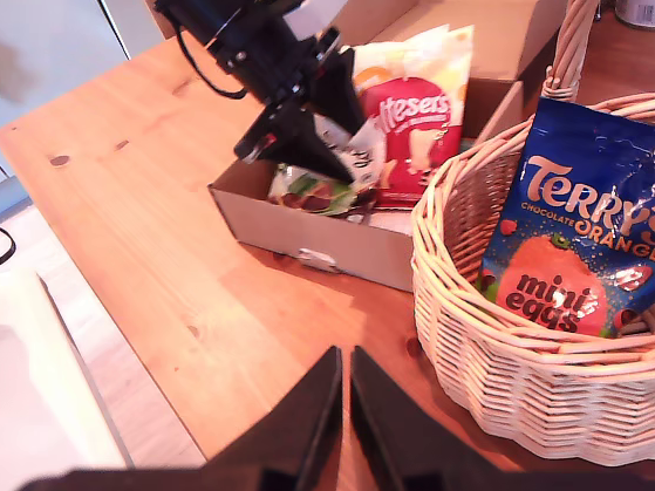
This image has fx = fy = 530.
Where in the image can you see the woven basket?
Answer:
(540, 376)
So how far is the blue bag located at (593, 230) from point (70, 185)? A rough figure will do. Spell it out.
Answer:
Fifty-seven centimetres.
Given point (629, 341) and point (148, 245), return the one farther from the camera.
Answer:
Point (148, 245).
